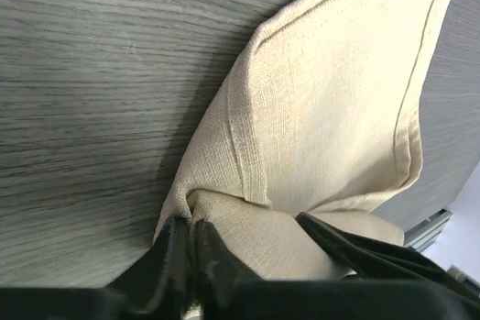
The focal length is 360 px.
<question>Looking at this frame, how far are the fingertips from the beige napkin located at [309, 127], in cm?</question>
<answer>Around 8.7 cm.</answer>
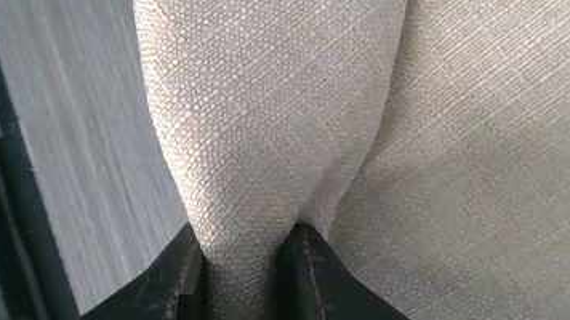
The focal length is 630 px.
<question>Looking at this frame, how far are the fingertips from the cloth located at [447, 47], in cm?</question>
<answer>Around 6.2 cm.</answer>
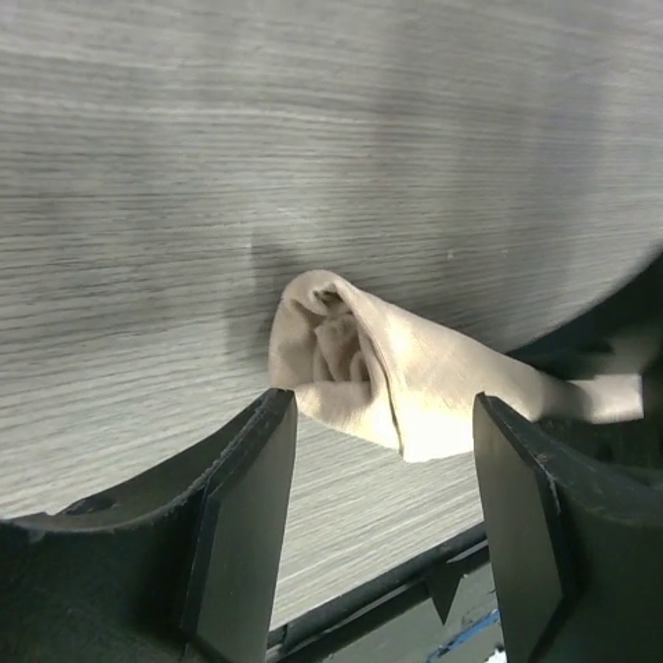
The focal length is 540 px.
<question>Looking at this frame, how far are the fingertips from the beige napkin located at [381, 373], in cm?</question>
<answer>Around 2.8 cm.</answer>
